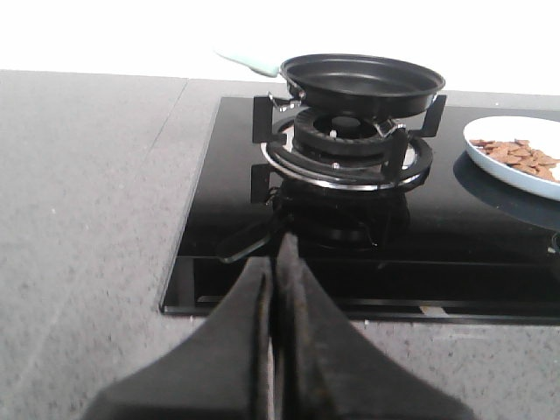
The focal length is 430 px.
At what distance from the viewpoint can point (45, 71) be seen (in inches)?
26.90

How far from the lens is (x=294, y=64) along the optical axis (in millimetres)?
465

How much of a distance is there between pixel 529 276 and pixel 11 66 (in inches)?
29.76

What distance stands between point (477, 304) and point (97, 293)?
0.24 metres

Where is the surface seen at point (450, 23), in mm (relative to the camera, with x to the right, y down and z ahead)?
(263, -260, 672)

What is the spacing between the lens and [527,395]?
228 millimetres

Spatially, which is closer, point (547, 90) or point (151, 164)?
point (151, 164)

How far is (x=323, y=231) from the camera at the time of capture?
341 mm

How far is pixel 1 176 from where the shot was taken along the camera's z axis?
0.40m

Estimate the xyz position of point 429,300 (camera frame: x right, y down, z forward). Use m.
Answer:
(0.097, 0.072, 0.281)

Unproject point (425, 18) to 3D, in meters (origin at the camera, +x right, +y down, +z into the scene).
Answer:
(0.224, -0.266, 0.668)

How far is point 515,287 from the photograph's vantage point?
29.7 cm

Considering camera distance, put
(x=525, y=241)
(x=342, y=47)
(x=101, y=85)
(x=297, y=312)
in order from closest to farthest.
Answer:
1. (x=297, y=312)
2. (x=525, y=241)
3. (x=101, y=85)
4. (x=342, y=47)

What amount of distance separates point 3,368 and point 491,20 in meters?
0.74

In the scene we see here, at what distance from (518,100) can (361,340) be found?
29.08 inches

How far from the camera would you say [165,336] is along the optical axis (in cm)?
24.8

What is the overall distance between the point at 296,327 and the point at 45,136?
0.47 meters

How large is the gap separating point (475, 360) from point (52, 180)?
366 millimetres

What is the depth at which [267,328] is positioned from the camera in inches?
3.76

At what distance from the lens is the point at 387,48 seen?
690 millimetres

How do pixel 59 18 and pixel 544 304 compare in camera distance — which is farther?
pixel 59 18

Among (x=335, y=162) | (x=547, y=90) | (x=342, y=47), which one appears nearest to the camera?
(x=335, y=162)
